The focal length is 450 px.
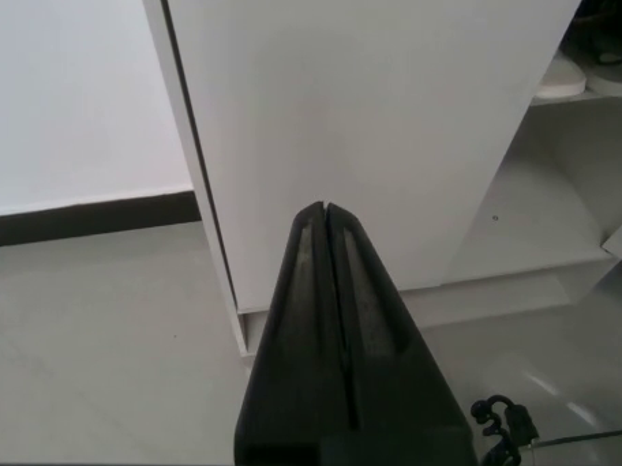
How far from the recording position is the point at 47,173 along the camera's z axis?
0.568 meters

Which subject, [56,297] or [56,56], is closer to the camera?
[56,56]

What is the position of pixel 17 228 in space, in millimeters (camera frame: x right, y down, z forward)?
(-425, -7, 617)

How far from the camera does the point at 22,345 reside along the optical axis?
1.846ft

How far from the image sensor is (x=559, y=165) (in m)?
0.591

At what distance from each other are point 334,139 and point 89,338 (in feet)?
1.497

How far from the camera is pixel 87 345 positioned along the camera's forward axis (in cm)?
56.7

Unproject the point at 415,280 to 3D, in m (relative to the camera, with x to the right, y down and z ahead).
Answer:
(0.109, 0.050, 0.481)

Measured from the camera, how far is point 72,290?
607 mm

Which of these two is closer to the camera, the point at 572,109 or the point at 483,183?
the point at 483,183

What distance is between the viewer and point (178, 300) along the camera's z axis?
23.94 inches

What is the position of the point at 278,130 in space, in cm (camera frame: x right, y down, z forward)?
(-2.2, -6.7, 29.3)

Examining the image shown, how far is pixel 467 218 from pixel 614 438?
364 mm

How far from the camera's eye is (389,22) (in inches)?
9.93

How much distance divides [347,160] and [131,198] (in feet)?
1.342

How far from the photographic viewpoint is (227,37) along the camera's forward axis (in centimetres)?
23.8

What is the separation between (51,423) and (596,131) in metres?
0.724

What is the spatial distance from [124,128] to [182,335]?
0.906 ft

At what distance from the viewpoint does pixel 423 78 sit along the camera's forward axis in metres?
0.286

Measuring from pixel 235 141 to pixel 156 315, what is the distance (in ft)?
1.261

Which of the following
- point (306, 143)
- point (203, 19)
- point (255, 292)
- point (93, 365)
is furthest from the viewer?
point (93, 365)

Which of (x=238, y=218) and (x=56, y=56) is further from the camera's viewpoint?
(x=56, y=56)

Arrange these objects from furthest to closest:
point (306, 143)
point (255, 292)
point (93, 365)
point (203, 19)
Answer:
point (93, 365) > point (255, 292) > point (306, 143) > point (203, 19)
